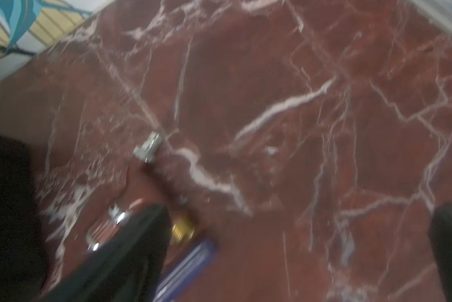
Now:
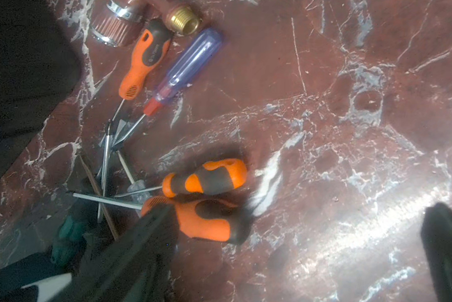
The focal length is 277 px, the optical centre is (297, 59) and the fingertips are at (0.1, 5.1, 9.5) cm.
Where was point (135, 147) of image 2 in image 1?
out of view
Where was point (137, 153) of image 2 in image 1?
out of view
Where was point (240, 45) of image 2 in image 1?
[232, 257]
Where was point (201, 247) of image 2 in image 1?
out of view
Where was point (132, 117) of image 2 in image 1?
out of view
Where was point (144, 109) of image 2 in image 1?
out of view
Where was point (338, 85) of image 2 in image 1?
out of view
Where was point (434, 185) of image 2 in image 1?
out of view
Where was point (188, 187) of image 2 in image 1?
out of view
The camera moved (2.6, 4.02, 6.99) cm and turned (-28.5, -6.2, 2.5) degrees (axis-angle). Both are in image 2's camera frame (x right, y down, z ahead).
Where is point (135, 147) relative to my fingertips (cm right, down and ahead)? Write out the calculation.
Match in image 1: out of view, so can't triangulate
Estimated depth: about 29.2 cm
Right of the camera: about -17.1 cm
Down from the camera: about 8.6 cm
Offset = (right, down, depth) - fingertips = (-17.1, 8.6, 29.2) - (0.1, 5.1, 9.5) = (-17.2, 3.5, 19.7) cm
Between the fingers? no
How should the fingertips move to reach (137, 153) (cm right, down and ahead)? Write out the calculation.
Match in image 1: out of view, so can't triangulate
Estimated depth: about 29.1 cm
Right of the camera: about -16.9 cm
Down from the camera: about 9.2 cm
Offset = (right, down, depth) - fingertips = (-16.9, 9.2, 29.1) - (0.1, 5.1, 9.5) = (-17.0, 4.1, 19.6) cm
Between the fingers? no
